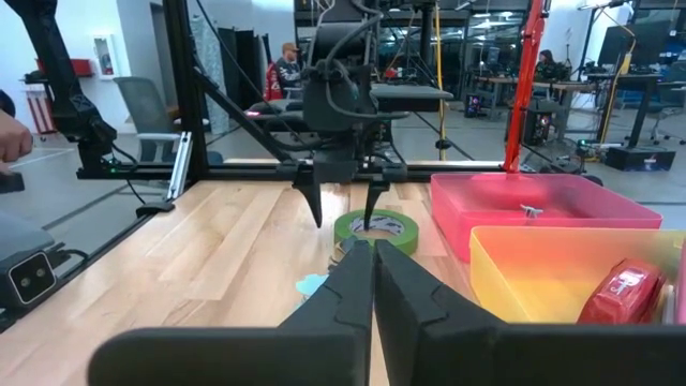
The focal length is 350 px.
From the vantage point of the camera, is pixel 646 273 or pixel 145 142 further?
pixel 145 142

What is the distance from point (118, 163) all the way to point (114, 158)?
0.060ft

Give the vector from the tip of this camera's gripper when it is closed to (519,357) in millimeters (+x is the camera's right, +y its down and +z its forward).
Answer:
(8, -2, -74)

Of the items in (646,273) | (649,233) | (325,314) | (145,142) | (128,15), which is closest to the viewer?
(325,314)

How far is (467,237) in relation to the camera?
0.442 m

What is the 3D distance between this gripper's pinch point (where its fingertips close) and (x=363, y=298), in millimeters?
42

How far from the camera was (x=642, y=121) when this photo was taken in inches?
138.07

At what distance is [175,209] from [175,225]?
0.071m

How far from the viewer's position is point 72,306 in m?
0.370

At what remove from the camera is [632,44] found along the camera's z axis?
3.284 meters

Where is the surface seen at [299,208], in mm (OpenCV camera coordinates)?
(-73, 24, 622)

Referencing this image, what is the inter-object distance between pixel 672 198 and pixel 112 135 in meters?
3.801

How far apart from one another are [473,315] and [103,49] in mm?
5017

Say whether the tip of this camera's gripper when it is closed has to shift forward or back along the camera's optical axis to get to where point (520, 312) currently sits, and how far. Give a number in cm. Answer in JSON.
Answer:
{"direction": "forward", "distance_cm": 16.0}

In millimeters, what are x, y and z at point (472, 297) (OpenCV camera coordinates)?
(147, 114, 384)

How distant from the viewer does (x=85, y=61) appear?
3909 millimetres

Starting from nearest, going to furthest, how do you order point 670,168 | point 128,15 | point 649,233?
point 649,233, point 670,168, point 128,15

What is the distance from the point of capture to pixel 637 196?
2851 millimetres

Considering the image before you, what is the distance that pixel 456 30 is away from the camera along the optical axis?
5.063 meters

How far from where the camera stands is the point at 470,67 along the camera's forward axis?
523.2 cm

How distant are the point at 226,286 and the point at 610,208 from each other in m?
0.538

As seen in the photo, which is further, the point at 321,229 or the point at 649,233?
the point at 321,229

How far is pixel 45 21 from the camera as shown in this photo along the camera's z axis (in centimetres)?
64.8

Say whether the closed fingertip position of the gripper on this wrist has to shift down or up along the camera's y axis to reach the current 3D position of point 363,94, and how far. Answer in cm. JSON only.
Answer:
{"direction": "up", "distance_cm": 13.8}

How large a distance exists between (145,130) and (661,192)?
4083 mm

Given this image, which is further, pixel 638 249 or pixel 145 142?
pixel 145 142

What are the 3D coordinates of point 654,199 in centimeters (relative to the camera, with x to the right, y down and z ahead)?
(254.0, 4.0, 277.5)
